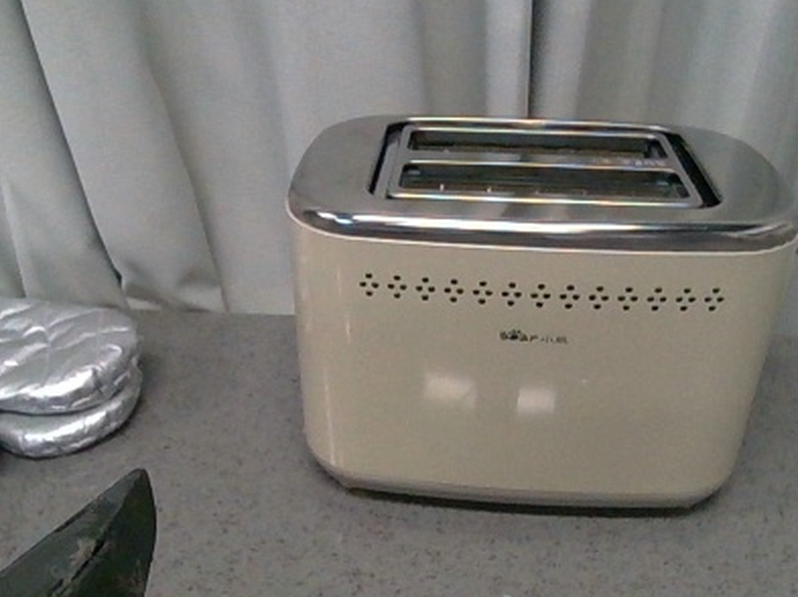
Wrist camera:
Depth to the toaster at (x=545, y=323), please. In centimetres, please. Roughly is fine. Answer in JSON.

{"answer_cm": 39}

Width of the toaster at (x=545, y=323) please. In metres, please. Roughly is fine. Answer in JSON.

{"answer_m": 0.23}

